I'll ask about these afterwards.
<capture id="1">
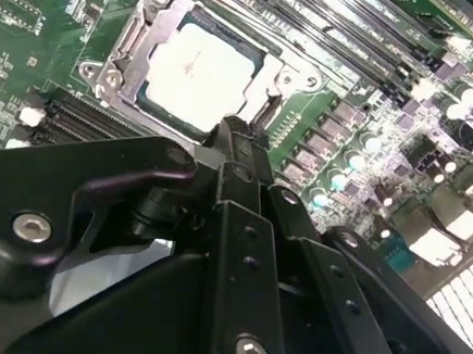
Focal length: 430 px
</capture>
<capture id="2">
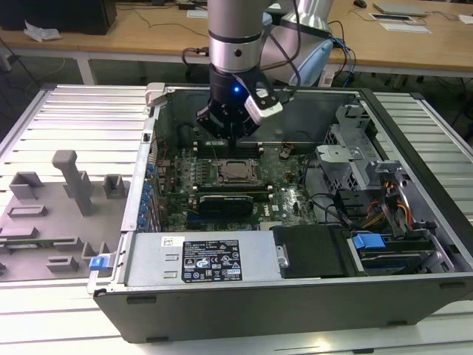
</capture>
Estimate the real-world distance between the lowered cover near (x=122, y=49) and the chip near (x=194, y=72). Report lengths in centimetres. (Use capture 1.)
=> 3.5 cm
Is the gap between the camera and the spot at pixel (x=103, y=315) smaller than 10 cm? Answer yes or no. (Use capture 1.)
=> yes
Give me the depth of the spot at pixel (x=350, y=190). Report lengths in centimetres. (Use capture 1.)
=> 24.5 cm
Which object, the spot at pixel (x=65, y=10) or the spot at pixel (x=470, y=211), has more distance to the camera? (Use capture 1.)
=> the spot at pixel (x=470, y=211)
